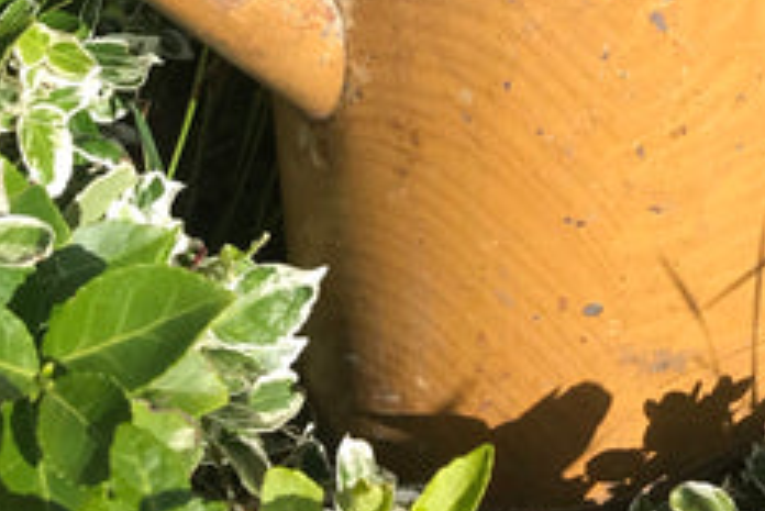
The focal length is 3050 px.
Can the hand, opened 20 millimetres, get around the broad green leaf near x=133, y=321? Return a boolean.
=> false
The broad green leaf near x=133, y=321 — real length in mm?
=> 54 millimetres.
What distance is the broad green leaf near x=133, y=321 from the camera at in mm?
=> Roughly 864 millimetres.
